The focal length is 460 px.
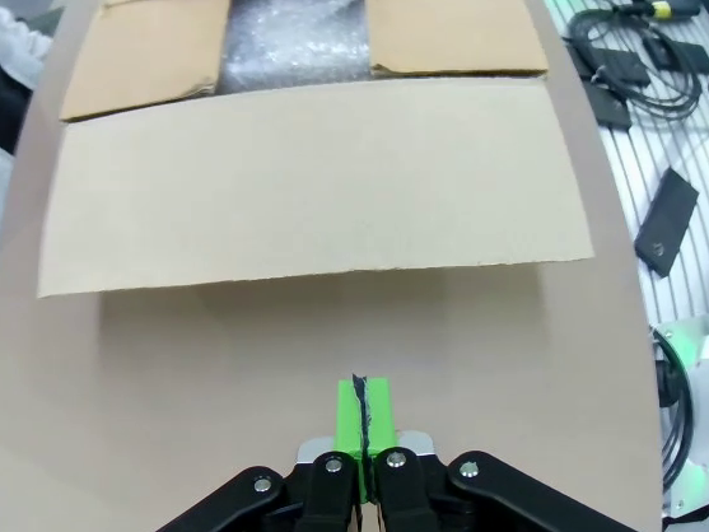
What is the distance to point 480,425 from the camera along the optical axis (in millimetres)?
311

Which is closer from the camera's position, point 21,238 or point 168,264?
point 168,264

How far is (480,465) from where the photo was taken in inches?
3.87

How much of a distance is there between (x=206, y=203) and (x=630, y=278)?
33.1 centimetres

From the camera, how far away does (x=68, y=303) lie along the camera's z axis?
34.3 centimetres

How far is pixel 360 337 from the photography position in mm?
332

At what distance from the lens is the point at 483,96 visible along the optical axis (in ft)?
0.905

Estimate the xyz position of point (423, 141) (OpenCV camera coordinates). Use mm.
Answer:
(41, -73, 265)

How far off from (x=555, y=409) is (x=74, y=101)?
0.429 m

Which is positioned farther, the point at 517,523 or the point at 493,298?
the point at 493,298

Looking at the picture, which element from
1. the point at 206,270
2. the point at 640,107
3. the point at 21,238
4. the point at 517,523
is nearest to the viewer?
the point at 517,523

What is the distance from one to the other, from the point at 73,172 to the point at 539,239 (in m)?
0.297

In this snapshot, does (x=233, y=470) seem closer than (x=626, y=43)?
Yes

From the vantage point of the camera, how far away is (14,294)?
346 millimetres

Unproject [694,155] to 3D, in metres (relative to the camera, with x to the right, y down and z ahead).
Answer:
(0.505, -0.165, 0.538)

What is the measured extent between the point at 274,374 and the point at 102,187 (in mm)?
177

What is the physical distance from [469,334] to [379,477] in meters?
0.246

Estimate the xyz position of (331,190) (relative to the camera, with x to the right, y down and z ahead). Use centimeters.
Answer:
(-1.3, -4.2, 25.6)

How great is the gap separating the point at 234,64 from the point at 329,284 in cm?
19.2

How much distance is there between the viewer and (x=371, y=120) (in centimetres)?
27.0

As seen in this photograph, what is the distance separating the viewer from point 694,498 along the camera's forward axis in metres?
0.389

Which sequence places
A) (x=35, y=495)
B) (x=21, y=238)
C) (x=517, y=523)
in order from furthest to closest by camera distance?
1. (x=21, y=238)
2. (x=35, y=495)
3. (x=517, y=523)

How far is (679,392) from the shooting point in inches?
16.07
